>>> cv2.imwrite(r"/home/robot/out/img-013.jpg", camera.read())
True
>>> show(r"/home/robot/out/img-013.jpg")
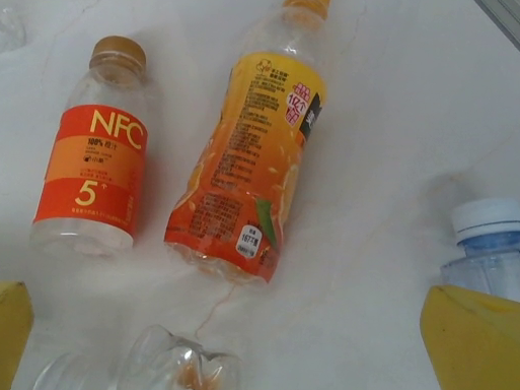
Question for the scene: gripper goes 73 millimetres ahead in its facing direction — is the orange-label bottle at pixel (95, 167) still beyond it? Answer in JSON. {"result": true}
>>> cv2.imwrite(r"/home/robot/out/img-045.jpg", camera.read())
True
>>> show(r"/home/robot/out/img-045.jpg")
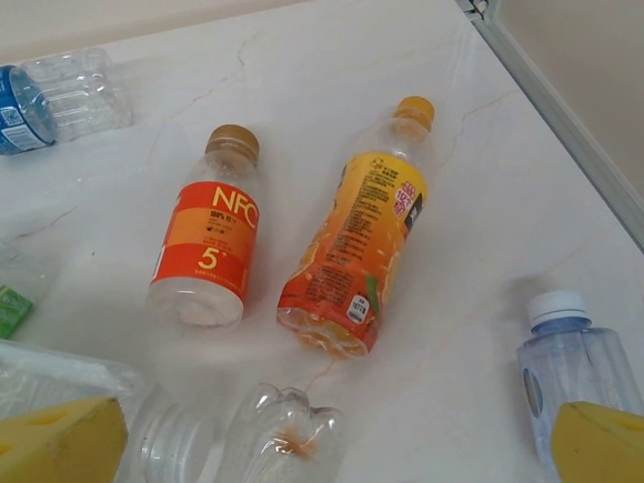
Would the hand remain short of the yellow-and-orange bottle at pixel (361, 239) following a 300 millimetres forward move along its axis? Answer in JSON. {"result": false}
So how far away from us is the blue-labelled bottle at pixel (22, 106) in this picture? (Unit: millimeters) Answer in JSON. {"result_mm": 343}
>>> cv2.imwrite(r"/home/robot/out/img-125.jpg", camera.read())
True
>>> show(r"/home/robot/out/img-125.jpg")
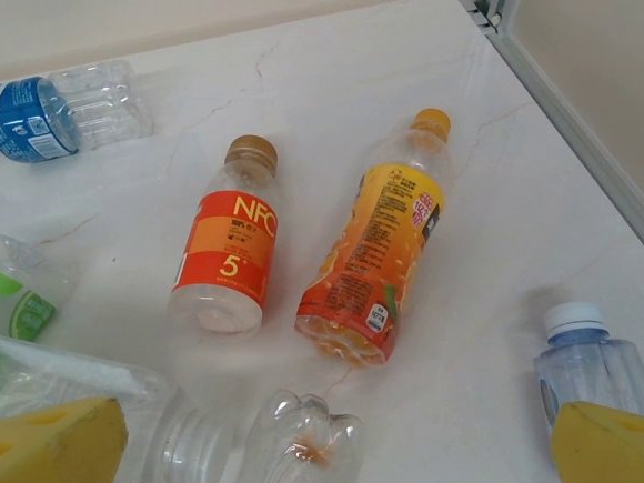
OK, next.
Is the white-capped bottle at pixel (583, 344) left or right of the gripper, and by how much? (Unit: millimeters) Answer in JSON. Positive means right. {"right_mm": 140}
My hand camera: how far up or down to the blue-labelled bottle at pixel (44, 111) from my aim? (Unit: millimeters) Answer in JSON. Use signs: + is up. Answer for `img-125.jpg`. {"up_mm": 27}
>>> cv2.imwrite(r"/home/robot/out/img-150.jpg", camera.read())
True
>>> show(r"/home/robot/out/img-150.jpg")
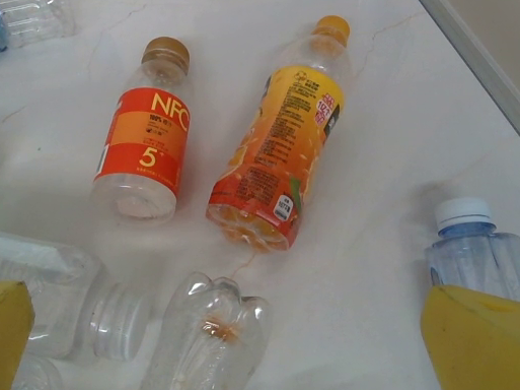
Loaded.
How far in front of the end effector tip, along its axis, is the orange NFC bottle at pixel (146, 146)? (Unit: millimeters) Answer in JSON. {"result_mm": 172}
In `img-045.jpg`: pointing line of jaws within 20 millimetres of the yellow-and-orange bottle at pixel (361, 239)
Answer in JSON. {"result": false}
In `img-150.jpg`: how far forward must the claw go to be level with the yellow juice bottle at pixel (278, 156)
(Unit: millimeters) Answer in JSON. {"result_mm": 164}
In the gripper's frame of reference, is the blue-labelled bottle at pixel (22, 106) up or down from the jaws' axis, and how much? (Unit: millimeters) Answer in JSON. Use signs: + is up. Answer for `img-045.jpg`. {"up_mm": 32}
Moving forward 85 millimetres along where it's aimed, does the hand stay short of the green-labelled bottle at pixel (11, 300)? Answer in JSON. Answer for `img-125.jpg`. {"result": true}
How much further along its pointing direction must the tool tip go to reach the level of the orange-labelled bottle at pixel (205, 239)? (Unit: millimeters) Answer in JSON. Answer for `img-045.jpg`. {"result_mm": 174}
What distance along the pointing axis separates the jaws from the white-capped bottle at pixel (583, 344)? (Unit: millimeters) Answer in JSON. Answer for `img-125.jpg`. {"result_mm": 131}
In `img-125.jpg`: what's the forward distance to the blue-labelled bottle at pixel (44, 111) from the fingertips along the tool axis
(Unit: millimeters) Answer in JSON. {"result_mm": 298}
